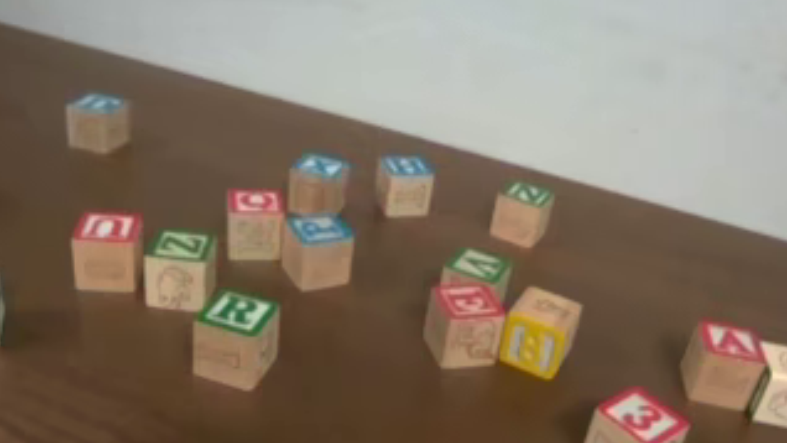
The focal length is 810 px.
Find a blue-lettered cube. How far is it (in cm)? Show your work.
Position in the image: (318, 236)
Endpoints: (318, 216), (318, 288)
Span in the image = 288 − 216 = 72 px
Real span ≈ 4.0 cm
Depth = focal length × real span ÷ span in the image = 810 × 4.0 ÷ 72 = 45.0 cm
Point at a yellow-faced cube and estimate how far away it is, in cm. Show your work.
Position in the image: (545, 318)
Endpoints: (524, 370), (554, 294)
Span in the image = √((554 − 524)² + (370 − 294)²) = 82 px
Real span ≈ 4.2 cm
Depth = focal length × real span ÷ span in the image = 810 × 4.2 ÷ 82 = 41.5 cm
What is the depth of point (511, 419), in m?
0.378
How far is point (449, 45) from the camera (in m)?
0.622
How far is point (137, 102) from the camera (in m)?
0.642
